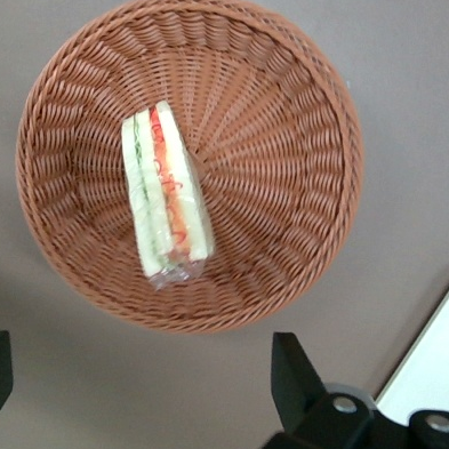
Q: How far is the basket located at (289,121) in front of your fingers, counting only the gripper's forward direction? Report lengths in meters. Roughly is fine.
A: 0.25 m.
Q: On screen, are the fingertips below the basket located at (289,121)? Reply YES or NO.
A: YES.
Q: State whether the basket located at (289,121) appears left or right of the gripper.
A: Right.
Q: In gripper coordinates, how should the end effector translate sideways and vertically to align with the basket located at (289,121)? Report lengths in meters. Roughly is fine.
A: Right: 0.11 m and up: 0.08 m.
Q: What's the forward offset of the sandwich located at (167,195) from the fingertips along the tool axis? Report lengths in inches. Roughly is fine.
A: 7 in.
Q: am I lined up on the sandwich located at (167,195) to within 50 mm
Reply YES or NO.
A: YES.
